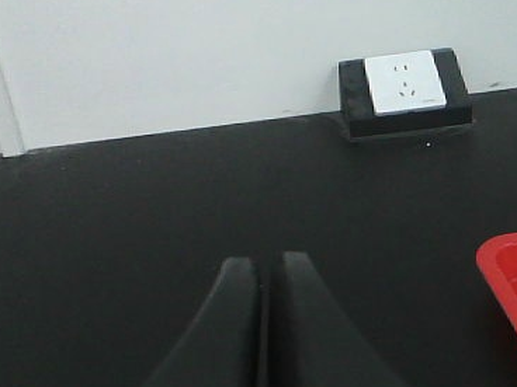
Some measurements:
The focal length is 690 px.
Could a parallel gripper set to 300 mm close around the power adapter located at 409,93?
Yes
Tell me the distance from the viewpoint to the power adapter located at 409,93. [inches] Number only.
32.8
